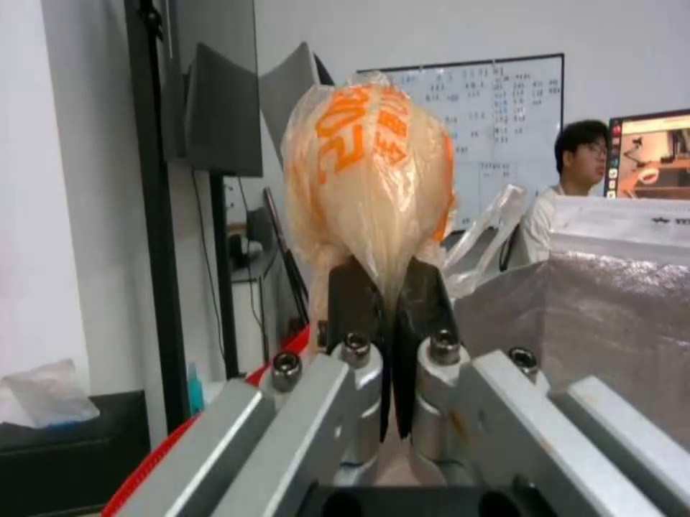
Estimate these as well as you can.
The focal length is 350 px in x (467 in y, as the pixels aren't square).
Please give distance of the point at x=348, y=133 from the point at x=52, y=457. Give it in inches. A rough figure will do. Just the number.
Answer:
25
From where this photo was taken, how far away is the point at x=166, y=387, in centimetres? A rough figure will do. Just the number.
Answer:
78
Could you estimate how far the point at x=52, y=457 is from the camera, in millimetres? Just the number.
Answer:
513
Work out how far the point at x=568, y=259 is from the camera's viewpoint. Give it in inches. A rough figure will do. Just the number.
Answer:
12
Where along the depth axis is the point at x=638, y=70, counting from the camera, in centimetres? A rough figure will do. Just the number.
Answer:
293
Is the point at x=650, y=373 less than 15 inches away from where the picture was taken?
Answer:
Yes
